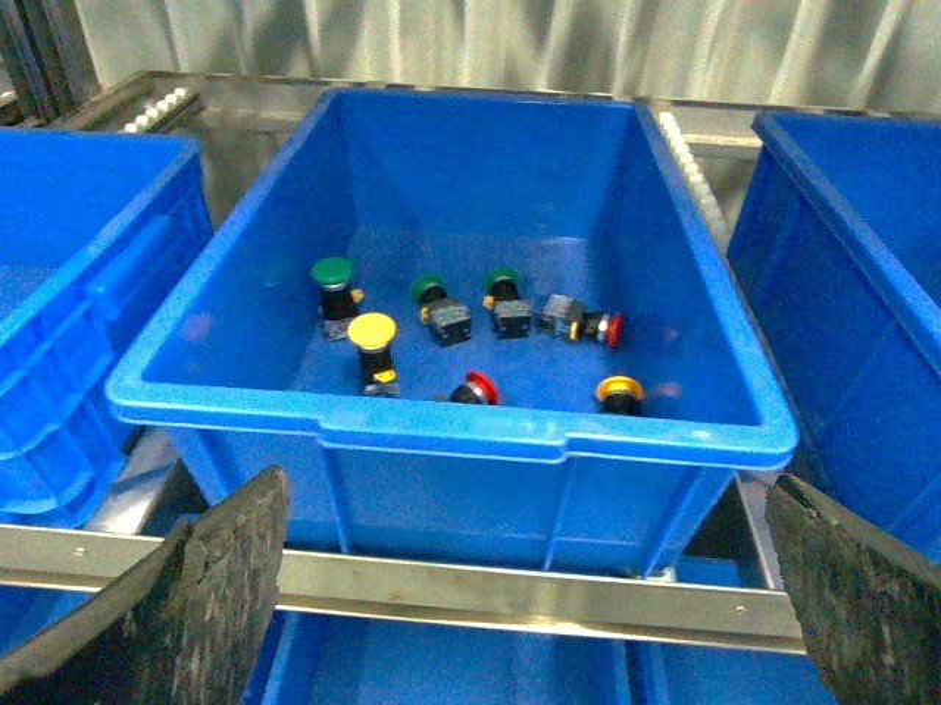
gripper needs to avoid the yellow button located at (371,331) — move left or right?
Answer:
right
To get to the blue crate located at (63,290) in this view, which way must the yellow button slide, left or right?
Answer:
left
